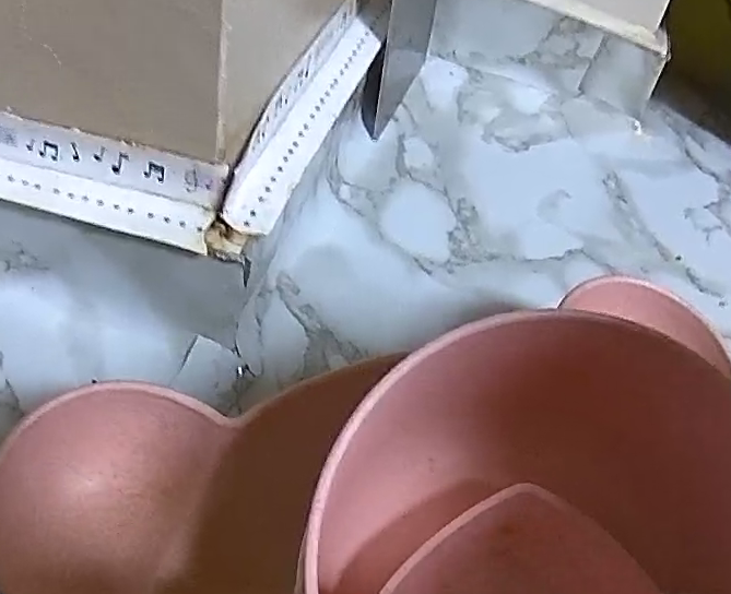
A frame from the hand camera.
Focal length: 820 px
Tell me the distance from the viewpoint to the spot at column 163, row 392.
0.22 m
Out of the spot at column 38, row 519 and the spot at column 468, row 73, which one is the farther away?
the spot at column 468, row 73
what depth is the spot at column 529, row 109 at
0.45 m
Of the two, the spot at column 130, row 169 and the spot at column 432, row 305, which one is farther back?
the spot at column 432, row 305
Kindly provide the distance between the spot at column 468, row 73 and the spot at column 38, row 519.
0.35 m
